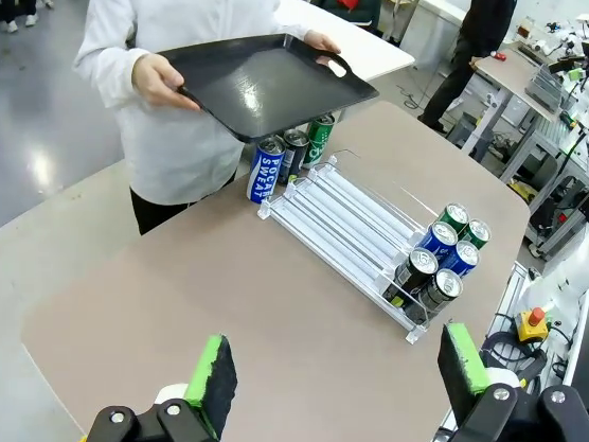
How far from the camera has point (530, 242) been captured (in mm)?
2454

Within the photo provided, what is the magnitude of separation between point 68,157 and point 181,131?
1.530 m

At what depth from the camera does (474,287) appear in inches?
29.94

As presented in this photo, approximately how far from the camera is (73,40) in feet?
8.699

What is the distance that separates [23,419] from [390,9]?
4.628 meters

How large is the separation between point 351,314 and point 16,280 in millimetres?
1488

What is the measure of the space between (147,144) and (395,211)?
0.557 meters

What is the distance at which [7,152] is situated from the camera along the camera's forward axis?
1.756 metres

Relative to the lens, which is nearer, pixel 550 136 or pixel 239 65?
pixel 239 65

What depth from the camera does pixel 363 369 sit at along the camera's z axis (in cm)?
58.3

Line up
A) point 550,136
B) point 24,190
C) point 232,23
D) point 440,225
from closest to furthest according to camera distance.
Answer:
point 440,225 → point 232,23 → point 24,190 → point 550,136

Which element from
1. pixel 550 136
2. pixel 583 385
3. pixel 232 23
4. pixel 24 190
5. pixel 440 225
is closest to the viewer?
pixel 440 225

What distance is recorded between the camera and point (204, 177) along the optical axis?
0.880 m

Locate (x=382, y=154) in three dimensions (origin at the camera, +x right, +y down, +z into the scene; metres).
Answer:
(0.230, -0.175, 0.975)

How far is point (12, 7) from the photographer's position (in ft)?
8.285

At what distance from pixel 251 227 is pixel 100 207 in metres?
1.329

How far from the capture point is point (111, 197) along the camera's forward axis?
1766 millimetres

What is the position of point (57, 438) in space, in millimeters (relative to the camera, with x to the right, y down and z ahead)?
(-862, 770, 1034)

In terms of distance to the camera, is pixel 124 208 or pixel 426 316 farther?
pixel 124 208

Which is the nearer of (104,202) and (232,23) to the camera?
(232,23)

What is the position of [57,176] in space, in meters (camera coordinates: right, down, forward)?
(-1.251, -0.241, 1.755)

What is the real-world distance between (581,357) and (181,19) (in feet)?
4.146

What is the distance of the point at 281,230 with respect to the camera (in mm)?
723
